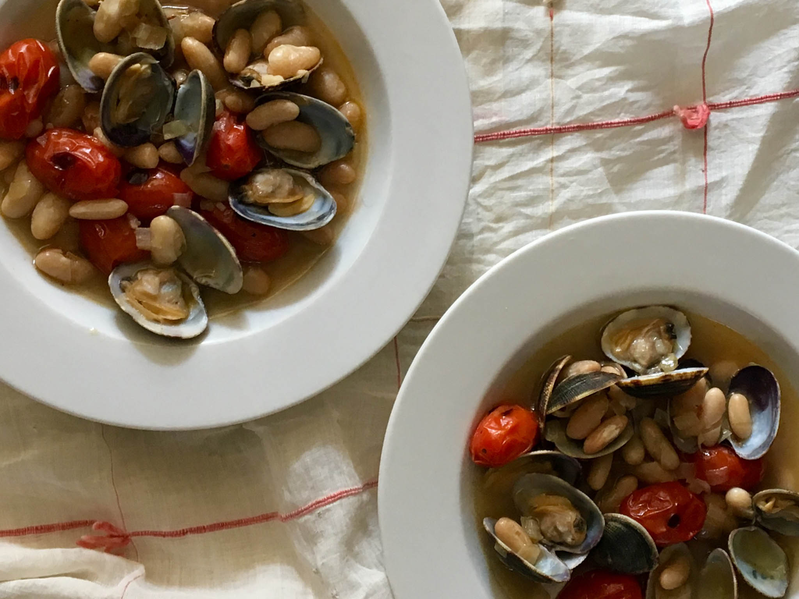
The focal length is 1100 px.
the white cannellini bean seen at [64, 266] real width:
1.2 cm
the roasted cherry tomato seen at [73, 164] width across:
2.5 cm
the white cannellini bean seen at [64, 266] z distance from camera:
42.2 cm
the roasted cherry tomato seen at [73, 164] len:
3.7 cm
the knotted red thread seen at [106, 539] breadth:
1.3 cm
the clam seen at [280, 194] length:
4.2 cm
